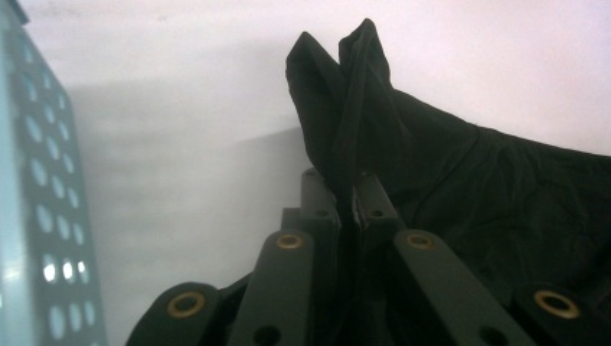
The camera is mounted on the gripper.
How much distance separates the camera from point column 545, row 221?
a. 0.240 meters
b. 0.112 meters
a
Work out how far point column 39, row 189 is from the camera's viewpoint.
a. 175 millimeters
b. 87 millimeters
b
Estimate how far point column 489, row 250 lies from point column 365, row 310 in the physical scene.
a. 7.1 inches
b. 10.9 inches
a
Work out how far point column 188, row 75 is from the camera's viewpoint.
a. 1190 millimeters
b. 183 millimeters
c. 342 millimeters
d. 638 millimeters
b
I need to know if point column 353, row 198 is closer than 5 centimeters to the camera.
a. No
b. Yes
a
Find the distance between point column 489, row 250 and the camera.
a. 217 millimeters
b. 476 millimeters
a
